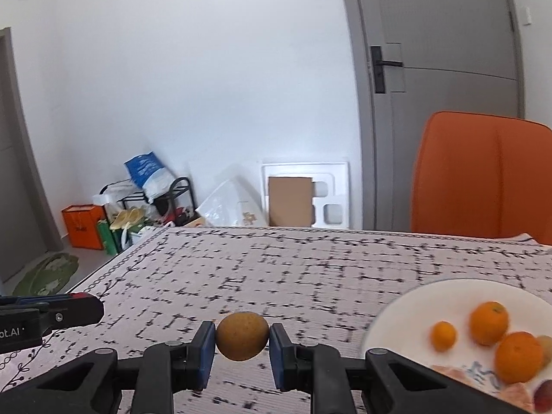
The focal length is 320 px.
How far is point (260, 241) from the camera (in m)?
0.455
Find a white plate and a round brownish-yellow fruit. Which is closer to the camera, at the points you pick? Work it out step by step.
White plate: at (447, 300), depth ≈ 24.0 cm
Round brownish-yellow fruit: at (242, 341), depth ≈ 12.6 cm
Depths: 12.6 < 24.0
Closer: round brownish-yellow fruit
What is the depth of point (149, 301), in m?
0.361
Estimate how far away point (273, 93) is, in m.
1.503
